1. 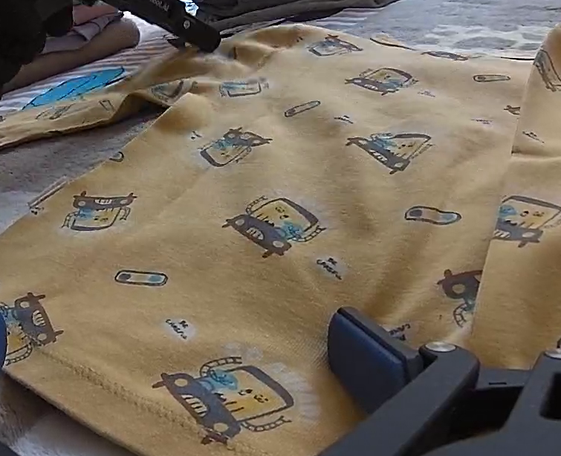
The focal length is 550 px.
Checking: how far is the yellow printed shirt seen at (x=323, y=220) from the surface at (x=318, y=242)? 12 mm.
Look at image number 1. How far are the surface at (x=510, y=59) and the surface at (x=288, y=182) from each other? 185 mm.
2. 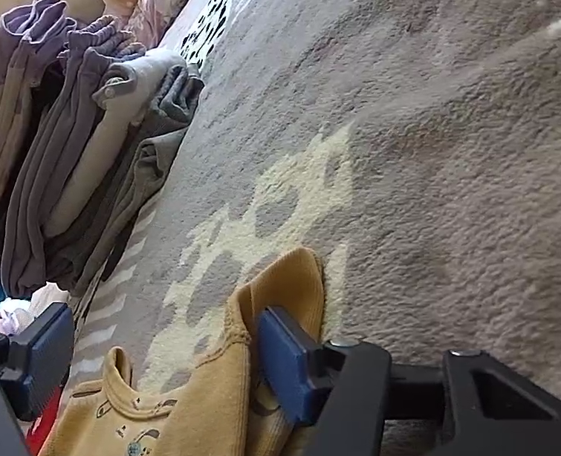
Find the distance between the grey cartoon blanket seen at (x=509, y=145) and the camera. 120 mm.
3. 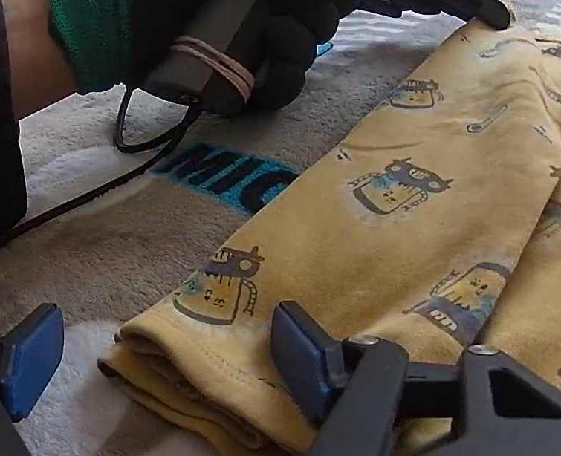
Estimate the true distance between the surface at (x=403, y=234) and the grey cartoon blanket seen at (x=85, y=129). 213 mm.
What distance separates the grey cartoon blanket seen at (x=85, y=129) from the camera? 311 mm.
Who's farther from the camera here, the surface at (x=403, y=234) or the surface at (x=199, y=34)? The surface at (x=199, y=34).
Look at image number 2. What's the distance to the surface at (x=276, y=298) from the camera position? 167 mm.
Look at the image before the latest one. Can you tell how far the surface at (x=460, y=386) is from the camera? 80 mm.
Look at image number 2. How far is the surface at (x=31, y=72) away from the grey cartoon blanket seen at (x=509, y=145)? 441 mm.
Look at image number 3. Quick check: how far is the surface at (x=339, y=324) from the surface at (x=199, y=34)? 152 mm.
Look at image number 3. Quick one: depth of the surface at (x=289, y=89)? 264 mm.
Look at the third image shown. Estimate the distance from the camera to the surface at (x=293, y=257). 182 mm.
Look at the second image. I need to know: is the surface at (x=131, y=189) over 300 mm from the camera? Yep.
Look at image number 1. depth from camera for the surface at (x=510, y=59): 311 mm.
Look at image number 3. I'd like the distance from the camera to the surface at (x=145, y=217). 223 mm.
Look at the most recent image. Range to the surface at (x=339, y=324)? 157 mm.
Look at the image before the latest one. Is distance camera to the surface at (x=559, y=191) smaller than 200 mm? Yep.
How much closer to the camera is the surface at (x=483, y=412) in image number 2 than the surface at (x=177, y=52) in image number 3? 160 mm.
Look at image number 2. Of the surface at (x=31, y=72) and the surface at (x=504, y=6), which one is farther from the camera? The surface at (x=31, y=72).
